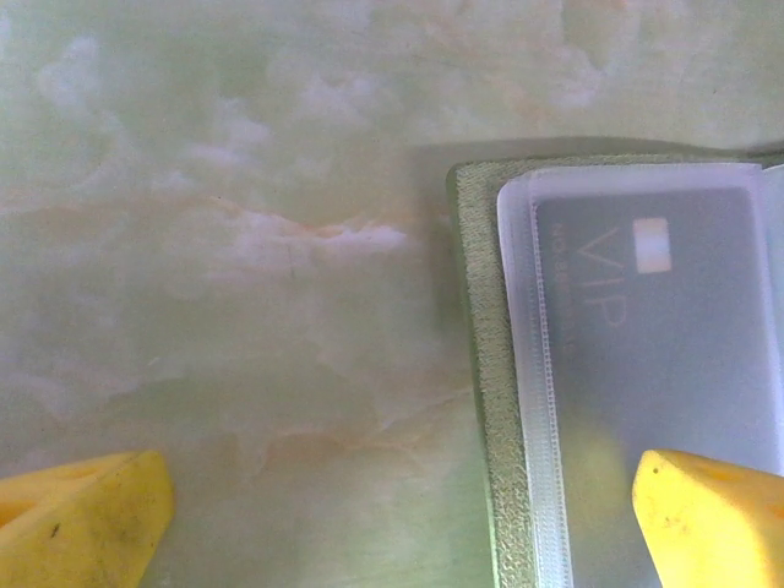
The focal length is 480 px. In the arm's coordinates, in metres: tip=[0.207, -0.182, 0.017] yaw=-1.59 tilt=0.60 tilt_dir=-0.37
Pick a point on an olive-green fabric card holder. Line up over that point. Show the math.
Olive-green fabric card holder: at (484, 369)
Going straight down, the gripper lands at: (389, 434)
Gap right in the picture ≈ 0.018 m
Gap up in the picture ≈ 0.014 m
Picture right, in the arm's axes = (cos(yaw), sin(yaw)) = (cos(-1.59), sin(-1.59)) = (-0.019, -1.000)
Picture up, in the arm's axes = (-sin(yaw), cos(yaw)) = (1.000, -0.019)
Move = gap right * picture right + gap up * picture up = 0.018 * (-0.019, -1.000) + 0.014 * (1.000, -0.019) = (0.014, -0.018) m
New position = tip + move = (0.207, -0.182) + (0.014, -0.018) = (0.221, -0.200) m
Distance to move = sqrt(0.014^2 + (-0.018)^2) = 0.023 m
Lined up before moving (within 0.02 m)? 0.023 >= 0.02, so no
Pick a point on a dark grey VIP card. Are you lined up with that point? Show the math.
Dark grey VIP card: at (662, 308)
Going straight down, the gripper lands at: (389, 434)
Gap right in the picture ≈ 0.055 m
Gap up in the picture ≈ 0.027 m
Picture right, in the arm's axes = (cos(yaw), sin(yaw)) = (cos(-1.59), sin(-1.59)) = (-0.019, -1.000)
Picture up, in the arm's axes = (-sin(yaw), cos(yaw)) = (1.000, -0.019)
Move = gap right * picture right + gap up * picture up = 0.055 * (-0.019, -1.000) + 0.027 * (1.000, -0.019) = (0.026, -0.056) m
New position = tip + move = (0.207, -0.182) + (0.026, -0.056) = (0.233, -0.238) m
Distance to move = sqrt(0.026^2 + (-0.056)^2) = 0.062 m
Lined up (within 0.02 m)? 0.062 >= 0.02, so no
